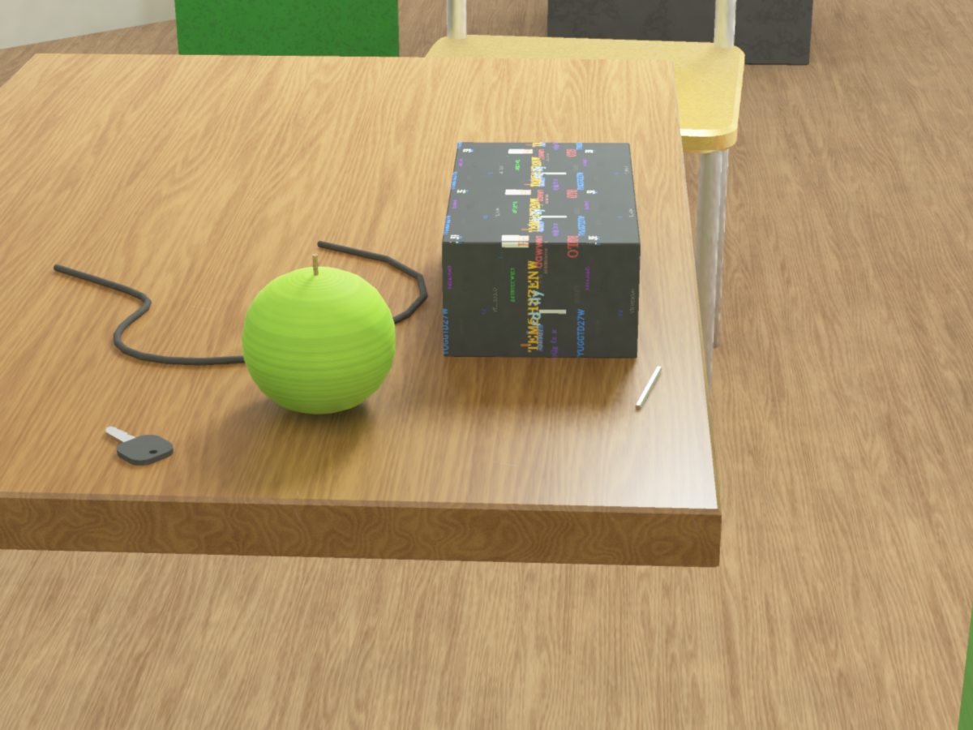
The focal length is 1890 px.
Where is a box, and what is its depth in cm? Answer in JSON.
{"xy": [541, 251], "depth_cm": 95.5}
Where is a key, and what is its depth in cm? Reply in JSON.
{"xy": [140, 447], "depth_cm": 88.4}
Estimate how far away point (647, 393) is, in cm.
93.5
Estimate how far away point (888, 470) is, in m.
2.480
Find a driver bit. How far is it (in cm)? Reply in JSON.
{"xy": [648, 388], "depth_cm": 94.0}
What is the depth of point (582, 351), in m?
0.977
